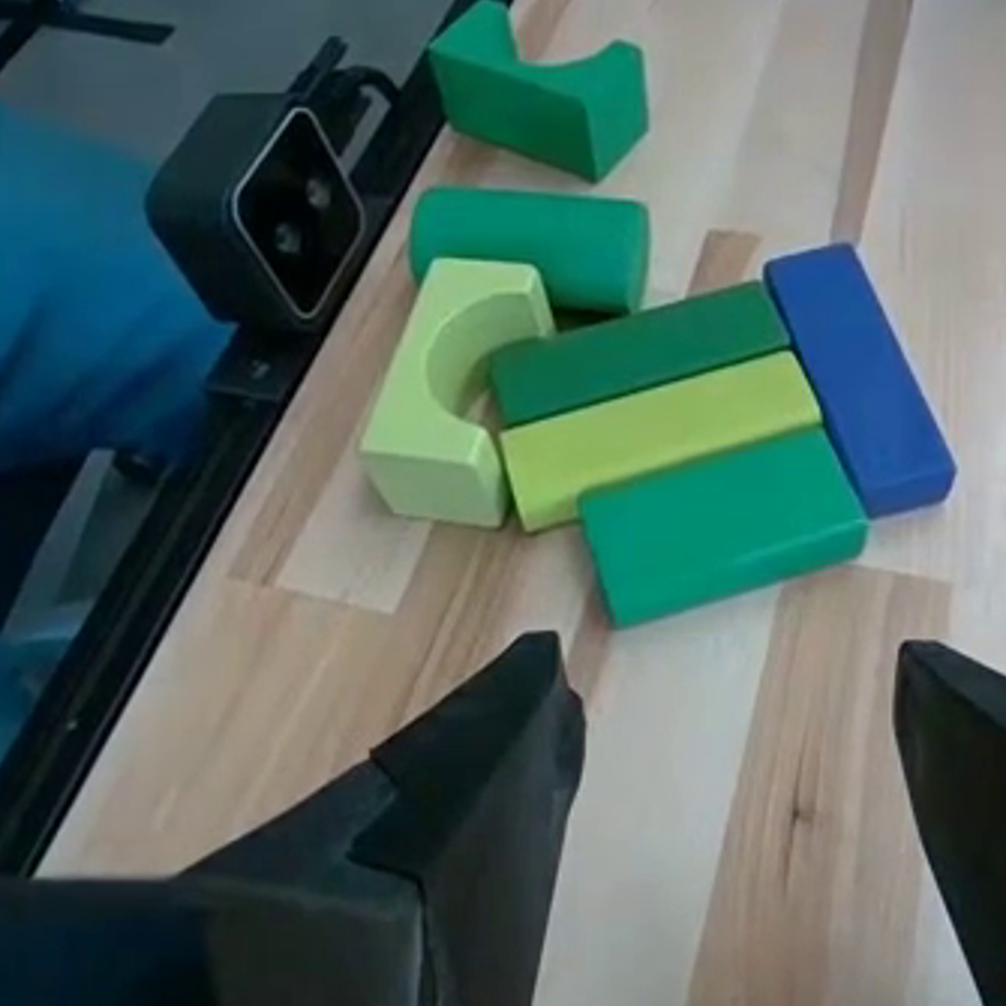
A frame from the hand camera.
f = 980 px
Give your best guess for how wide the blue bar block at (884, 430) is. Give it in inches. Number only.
0.9
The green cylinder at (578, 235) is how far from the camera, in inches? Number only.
10.0
